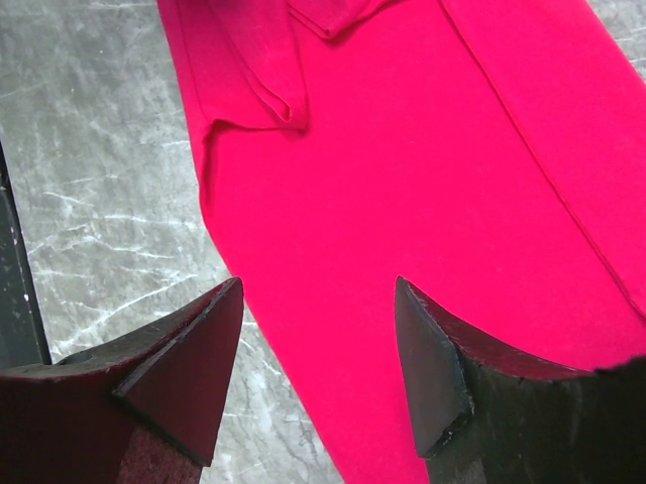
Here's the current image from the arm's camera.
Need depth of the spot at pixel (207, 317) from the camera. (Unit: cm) The distance between the lens and the spot at pixel (207, 317) is 10.7 centimeters.
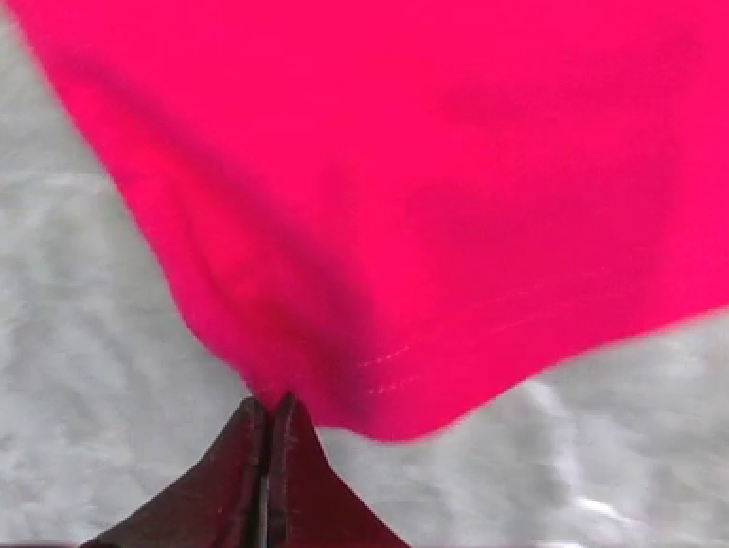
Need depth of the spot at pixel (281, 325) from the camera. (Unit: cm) The distance between the lens and the spot at pixel (281, 325) is 14.9 centimeters.
